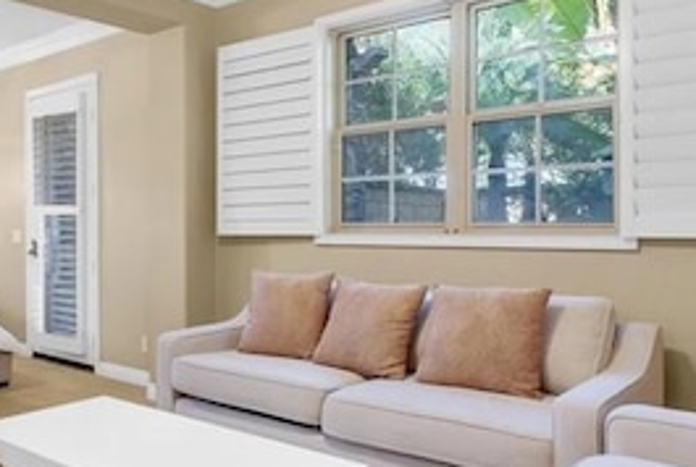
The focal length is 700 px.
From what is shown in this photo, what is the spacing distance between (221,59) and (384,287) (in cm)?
191

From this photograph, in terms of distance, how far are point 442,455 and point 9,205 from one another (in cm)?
472

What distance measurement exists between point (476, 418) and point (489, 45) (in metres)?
1.93

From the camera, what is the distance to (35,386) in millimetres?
4488

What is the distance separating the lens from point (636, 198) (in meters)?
3.19

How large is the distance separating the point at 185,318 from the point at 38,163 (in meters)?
2.33

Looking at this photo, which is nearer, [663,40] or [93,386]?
[663,40]

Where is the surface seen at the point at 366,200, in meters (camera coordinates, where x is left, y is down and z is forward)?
(-0.06, -0.19, 4.07)

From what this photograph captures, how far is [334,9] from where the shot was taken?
3986mm

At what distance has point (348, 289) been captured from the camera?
3.51m

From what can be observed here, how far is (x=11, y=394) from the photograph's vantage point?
4.28 m

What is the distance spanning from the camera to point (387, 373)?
3.19 m

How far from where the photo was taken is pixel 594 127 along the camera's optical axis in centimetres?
341

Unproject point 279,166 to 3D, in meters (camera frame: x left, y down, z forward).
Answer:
(0.44, -0.40, 4.14)

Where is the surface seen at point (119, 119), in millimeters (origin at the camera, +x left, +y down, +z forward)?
(1696, -844, 4877)

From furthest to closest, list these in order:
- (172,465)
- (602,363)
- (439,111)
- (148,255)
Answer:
(148,255)
(439,111)
(602,363)
(172,465)

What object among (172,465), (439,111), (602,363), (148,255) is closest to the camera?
(172,465)

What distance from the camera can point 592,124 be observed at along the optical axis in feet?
11.2

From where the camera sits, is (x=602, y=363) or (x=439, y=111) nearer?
(x=602, y=363)

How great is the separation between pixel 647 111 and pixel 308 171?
1.68 meters

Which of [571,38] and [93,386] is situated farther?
[93,386]

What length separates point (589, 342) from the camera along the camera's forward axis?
9.96 feet

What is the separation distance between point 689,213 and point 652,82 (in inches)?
21.4
